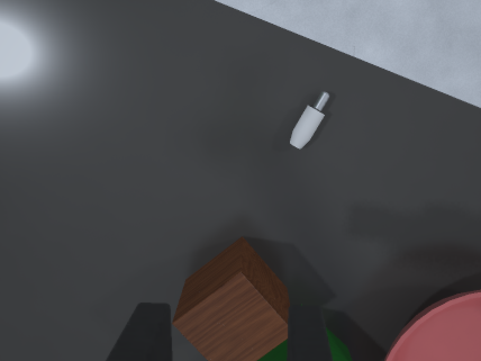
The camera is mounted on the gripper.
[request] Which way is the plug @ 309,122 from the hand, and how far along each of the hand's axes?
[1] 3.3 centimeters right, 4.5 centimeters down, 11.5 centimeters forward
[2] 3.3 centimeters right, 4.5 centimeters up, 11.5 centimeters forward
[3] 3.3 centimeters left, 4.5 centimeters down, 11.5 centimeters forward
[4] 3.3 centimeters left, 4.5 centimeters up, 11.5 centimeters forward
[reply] 2
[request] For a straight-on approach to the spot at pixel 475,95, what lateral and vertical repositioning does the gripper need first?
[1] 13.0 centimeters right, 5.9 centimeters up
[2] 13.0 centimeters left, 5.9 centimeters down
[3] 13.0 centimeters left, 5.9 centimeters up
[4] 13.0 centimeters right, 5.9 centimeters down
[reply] 1
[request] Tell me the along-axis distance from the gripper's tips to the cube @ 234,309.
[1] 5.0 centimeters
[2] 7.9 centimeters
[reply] 2
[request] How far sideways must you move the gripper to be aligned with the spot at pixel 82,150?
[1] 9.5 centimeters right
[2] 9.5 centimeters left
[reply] 2
